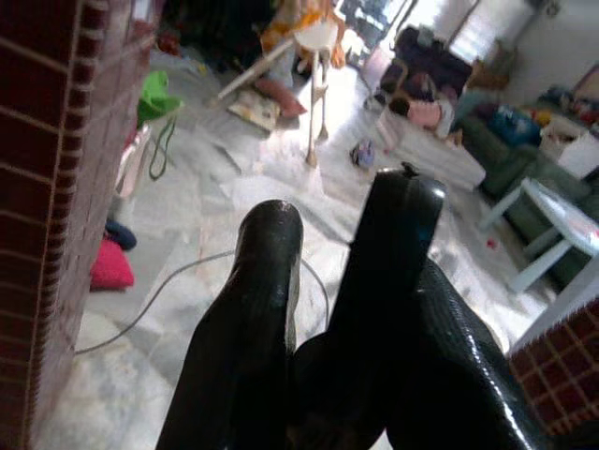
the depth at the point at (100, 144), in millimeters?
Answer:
356
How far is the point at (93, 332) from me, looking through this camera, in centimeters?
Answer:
86.5
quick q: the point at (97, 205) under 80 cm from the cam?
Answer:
yep
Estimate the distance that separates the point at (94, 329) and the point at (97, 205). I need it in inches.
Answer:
21.6
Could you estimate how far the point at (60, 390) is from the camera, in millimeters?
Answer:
741
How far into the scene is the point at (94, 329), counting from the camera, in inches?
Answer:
34.3
